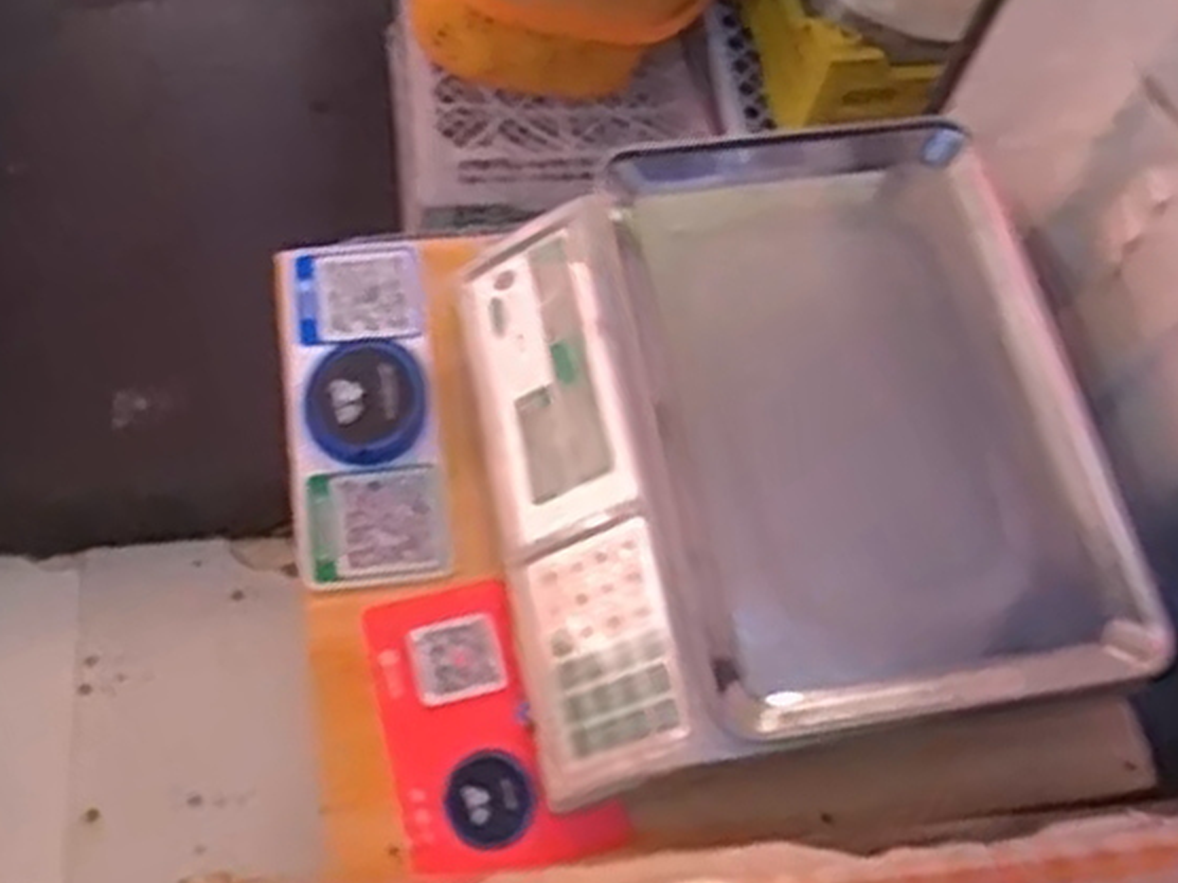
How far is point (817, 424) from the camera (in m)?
0.746
